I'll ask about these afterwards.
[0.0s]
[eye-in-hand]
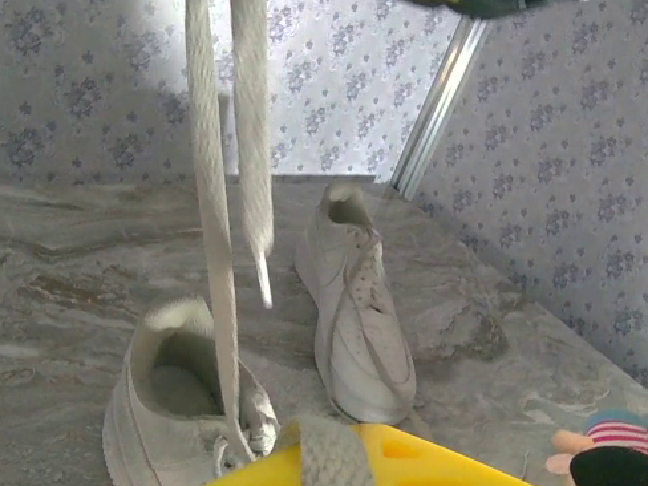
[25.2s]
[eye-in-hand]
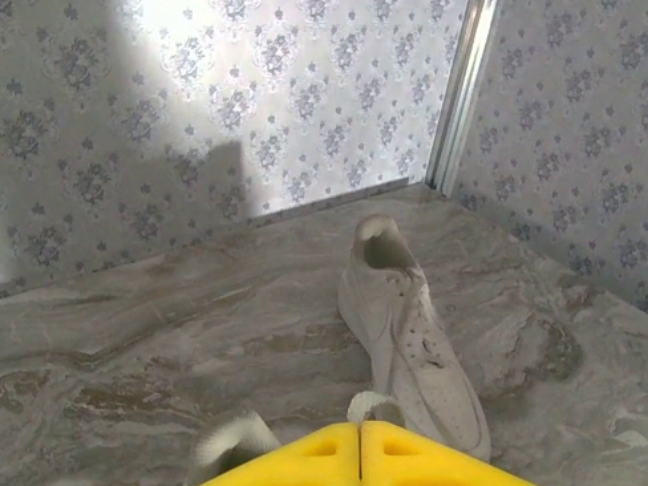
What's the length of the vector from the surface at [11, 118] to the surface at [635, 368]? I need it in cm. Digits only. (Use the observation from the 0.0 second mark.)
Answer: 88.4
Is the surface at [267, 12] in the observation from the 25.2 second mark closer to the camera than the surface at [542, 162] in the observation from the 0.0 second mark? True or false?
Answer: True.
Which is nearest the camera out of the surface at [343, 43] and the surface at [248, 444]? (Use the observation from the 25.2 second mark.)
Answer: surface at [248, 444]
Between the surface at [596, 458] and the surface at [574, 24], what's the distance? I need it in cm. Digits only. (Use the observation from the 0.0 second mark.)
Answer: 65.3
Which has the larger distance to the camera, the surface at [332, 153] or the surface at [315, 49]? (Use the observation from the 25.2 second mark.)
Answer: surface at [332, 153]
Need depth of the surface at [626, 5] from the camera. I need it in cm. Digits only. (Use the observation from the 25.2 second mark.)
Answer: 67.7
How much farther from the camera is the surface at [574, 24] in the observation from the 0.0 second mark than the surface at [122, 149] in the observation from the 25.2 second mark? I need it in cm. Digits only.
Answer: 19.8
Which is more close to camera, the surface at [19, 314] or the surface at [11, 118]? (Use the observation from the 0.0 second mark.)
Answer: surface at [19, 314]
